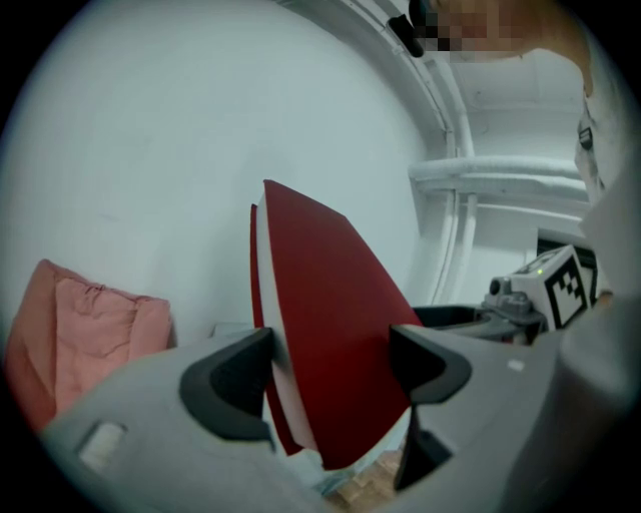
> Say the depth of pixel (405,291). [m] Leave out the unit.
1.389
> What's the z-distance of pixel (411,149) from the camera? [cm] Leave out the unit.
103.4
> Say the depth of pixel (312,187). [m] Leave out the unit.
0.628
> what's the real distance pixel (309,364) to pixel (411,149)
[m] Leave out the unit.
1.562
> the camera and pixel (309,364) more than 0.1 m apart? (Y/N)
N
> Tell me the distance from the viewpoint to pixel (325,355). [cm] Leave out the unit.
8.2
